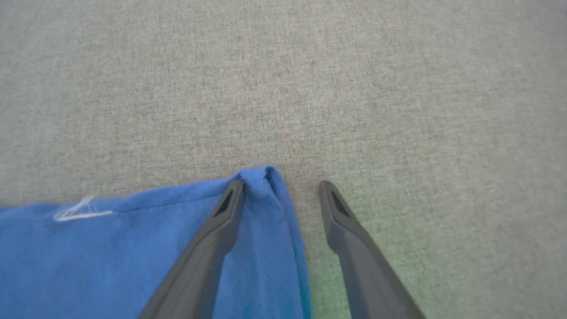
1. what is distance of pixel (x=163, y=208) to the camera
0.102 m.
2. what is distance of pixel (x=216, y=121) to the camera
0.107 m.
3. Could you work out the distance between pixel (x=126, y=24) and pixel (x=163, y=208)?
0.111 m.
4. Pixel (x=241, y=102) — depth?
0.109 m.
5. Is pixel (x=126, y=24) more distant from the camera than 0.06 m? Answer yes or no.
Yes.
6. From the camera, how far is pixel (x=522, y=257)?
0.100 m.
